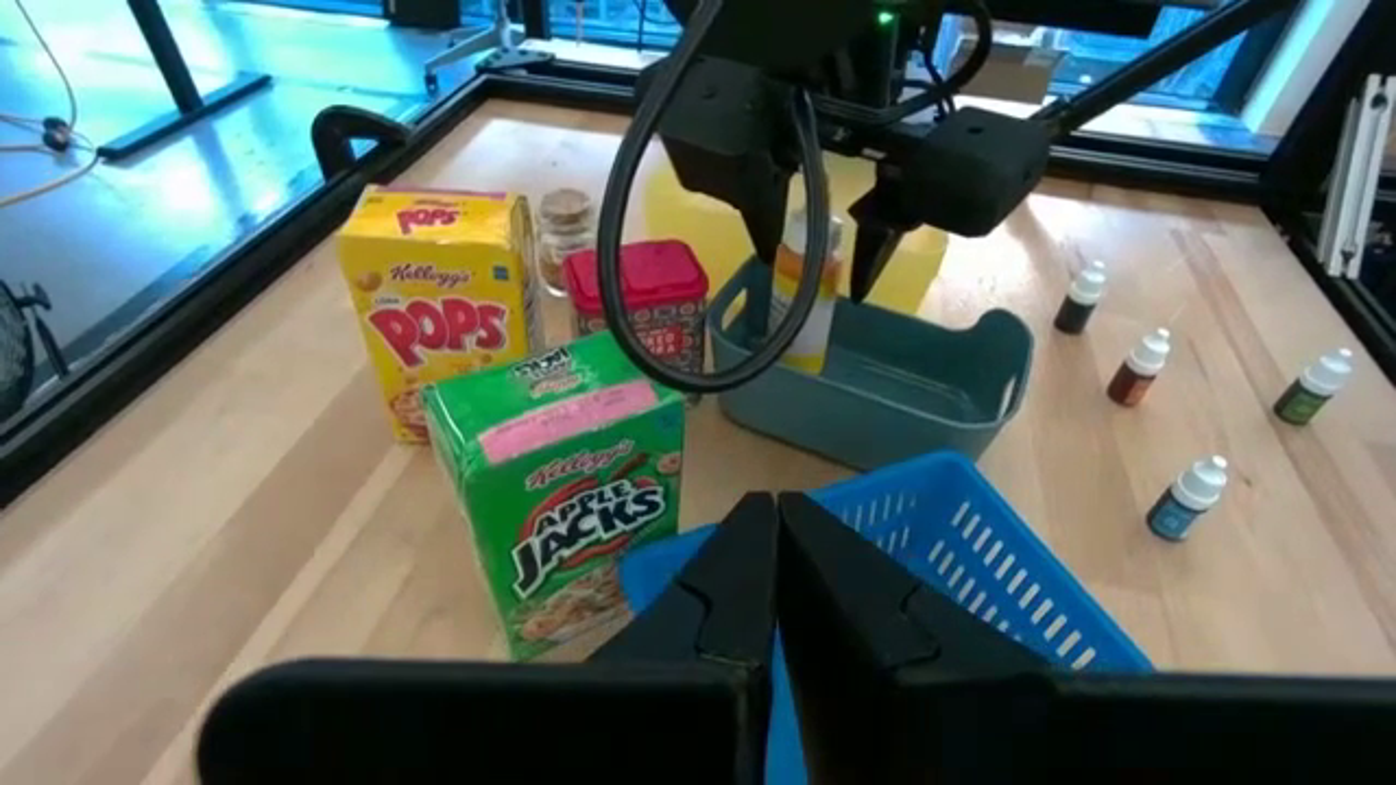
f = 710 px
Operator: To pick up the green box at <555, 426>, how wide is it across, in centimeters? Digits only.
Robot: 7.1
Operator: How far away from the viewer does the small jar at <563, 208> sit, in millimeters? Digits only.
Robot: 428
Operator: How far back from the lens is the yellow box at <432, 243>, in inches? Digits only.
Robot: 11.1
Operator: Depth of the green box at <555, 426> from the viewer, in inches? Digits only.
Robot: 8.2
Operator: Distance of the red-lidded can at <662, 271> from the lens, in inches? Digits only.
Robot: 13.5
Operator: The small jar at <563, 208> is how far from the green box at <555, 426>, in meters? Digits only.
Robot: 0.255
